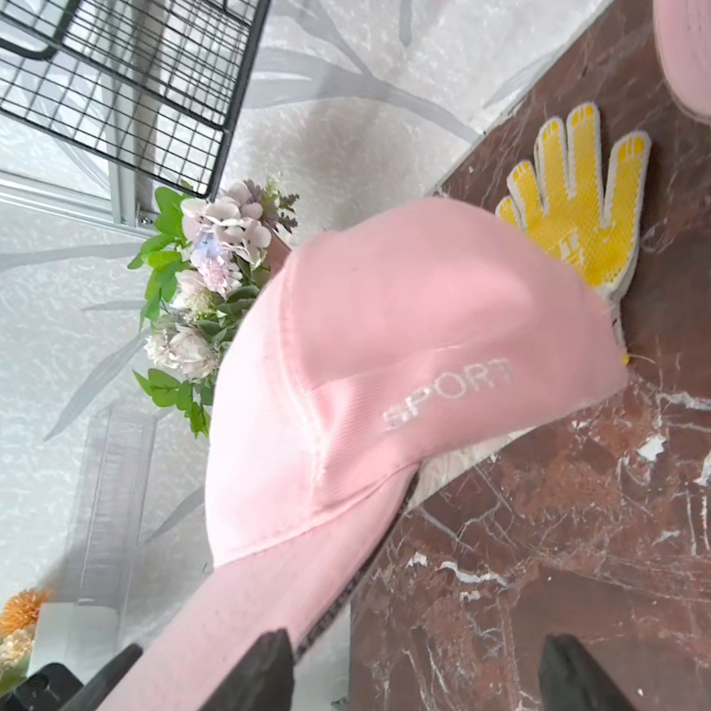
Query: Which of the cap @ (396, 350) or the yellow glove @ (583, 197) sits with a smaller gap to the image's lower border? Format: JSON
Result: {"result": "the cap"}
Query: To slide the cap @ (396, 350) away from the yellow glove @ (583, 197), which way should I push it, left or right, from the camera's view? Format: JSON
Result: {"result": "left"}
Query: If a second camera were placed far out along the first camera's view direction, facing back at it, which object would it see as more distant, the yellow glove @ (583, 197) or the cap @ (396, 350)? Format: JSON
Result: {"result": "the cap"}
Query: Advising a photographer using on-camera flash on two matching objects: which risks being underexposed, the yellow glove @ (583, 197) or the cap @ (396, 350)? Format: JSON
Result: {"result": "the yellow glove"}
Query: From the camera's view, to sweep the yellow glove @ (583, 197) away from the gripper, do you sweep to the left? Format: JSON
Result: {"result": "no"}
